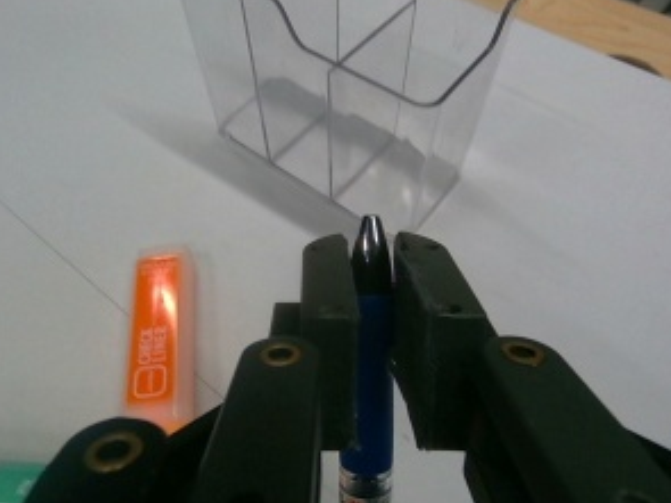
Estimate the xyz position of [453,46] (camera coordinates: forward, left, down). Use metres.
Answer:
(0.205, -0.049, -0.085)

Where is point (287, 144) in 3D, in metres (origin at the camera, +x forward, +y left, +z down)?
(0.237, 0.023, -0.051)

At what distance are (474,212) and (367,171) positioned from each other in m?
0.07

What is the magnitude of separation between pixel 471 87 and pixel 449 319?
0.14 metres

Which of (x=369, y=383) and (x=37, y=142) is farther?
(x=37, y=142)

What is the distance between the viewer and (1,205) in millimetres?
250

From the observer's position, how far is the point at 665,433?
0.631 feet

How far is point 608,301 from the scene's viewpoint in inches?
8.70

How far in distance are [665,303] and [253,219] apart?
19.2 centimetres

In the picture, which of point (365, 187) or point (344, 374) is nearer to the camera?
point (344, 374)

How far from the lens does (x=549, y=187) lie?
0.25 m

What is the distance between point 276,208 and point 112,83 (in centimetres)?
14.3

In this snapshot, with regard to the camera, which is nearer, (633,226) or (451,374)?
(451,374)

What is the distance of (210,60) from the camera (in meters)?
0.23

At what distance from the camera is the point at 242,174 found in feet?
0.85

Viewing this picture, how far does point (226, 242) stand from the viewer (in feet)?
0.78

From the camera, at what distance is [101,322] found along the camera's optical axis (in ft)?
0.71

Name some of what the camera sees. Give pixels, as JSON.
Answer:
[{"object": "blue pen", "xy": [367, 351]}]
